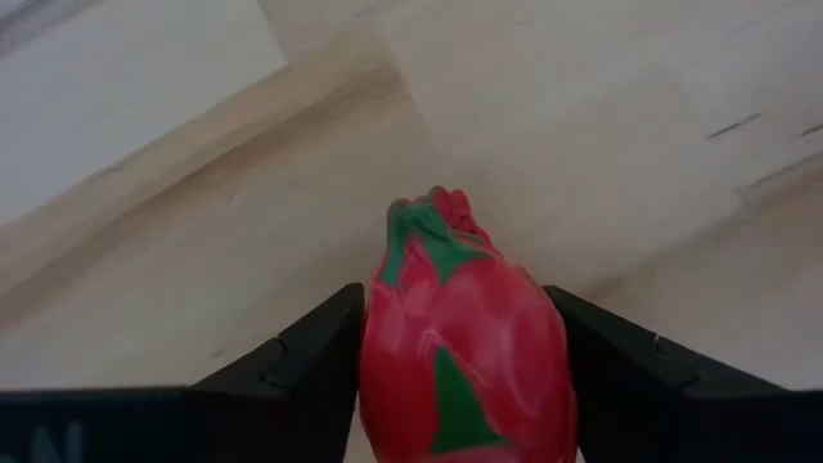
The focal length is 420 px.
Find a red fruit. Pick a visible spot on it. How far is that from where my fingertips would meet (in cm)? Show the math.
Where the fingertips would meet: pixel (452, 308), depth: about 11.0 cm
Red fruit: pixel (467, 394), depth: about 7.1 cm
Forward = object depth - fingertip depth = 7.1 - 11.0 = -3.9 cm
Right of the fingertips: about -0.1 cm
Down from the fingertips: about 0.8 cm
Distance = sqrt(forward^2 + right^2 + down^2) = sqrt((-3.9)^2 + (-0.1)^2 + 0.8^2) = 4.0 cm
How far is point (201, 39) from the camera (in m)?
0.11
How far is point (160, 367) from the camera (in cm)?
11.8
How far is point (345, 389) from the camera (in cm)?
8.4
